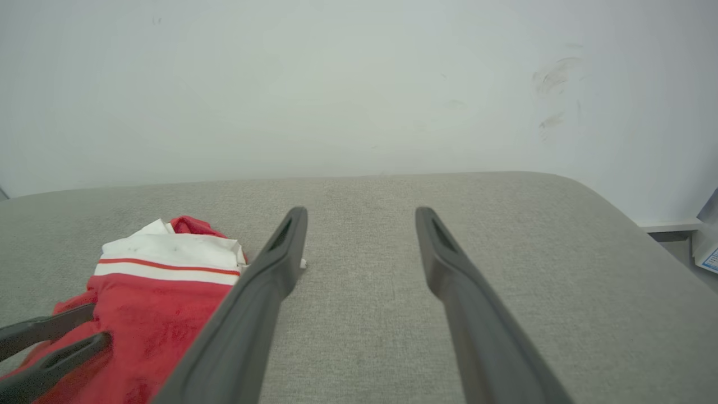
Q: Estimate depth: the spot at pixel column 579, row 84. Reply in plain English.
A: The camera is separated from the spot at pixel column 579, row 84 by 51.6 cm.
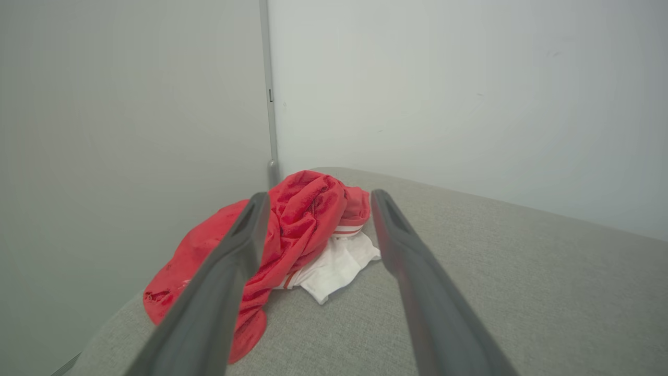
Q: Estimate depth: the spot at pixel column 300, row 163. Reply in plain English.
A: The camera is separated from the spot at pixel column 300, row 163 by 86.1 cm.
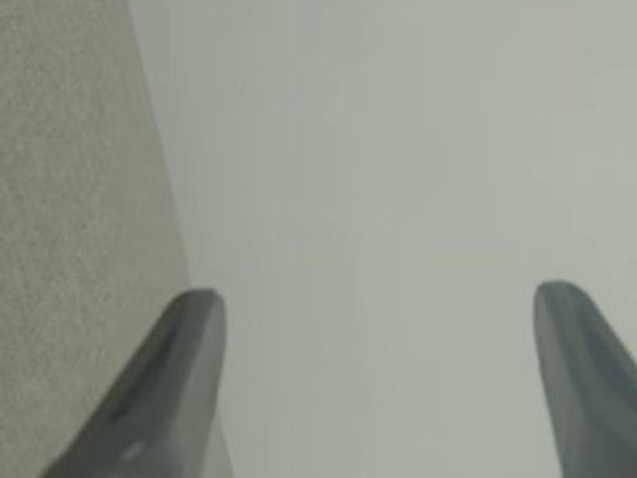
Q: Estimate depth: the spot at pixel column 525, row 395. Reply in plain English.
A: The camera is separated from the spot at pixel column 525, row 395 by 74.3 cm.
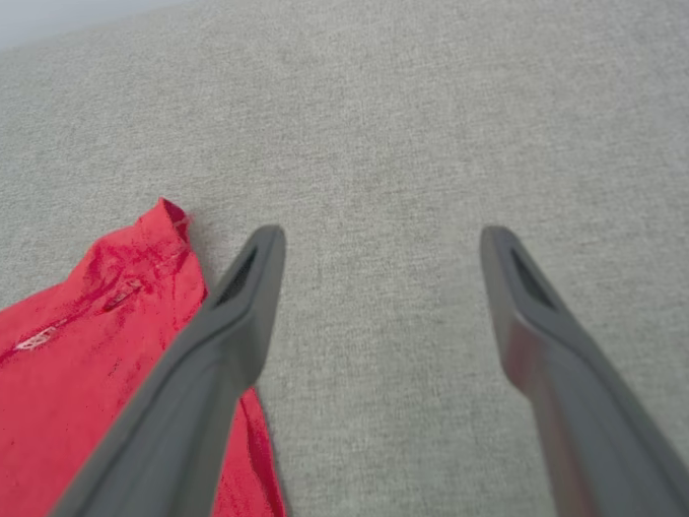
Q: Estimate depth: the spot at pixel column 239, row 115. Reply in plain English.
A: The camera is separated from the spot at pixel column 239, row 115 by 26.2 cm.
